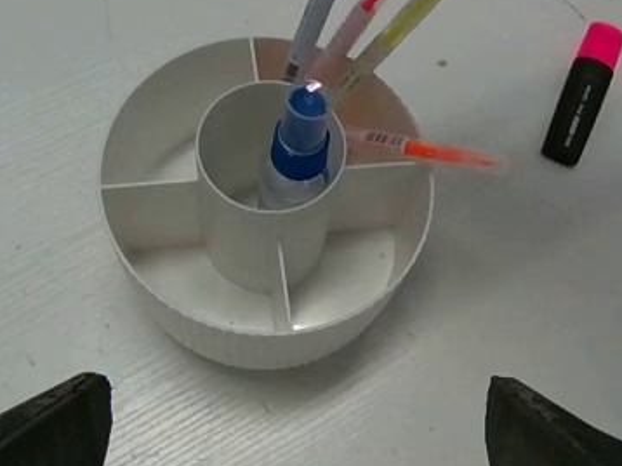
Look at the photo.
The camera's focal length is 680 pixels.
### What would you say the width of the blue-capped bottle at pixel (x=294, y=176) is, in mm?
22 mm wide.

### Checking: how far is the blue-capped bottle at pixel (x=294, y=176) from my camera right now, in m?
0.270 m.

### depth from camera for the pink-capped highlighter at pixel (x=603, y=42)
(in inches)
Its depth is about 17.5 in.

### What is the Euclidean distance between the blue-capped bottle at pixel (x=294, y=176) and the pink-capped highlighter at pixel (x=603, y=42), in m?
~0.290 m

